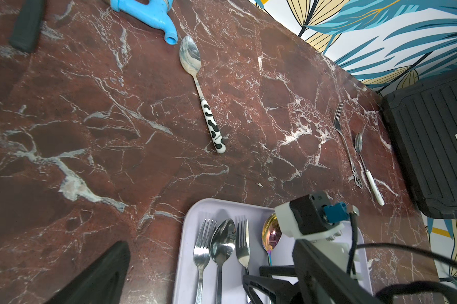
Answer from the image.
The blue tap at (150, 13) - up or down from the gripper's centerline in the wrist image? up
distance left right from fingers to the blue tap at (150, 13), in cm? 8.8 left
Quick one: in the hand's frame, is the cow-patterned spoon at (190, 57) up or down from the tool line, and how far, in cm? 8.6 up
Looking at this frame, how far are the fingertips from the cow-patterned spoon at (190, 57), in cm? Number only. 25.5
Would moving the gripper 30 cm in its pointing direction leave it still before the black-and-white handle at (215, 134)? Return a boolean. false
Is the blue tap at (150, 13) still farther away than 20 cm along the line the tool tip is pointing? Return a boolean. true
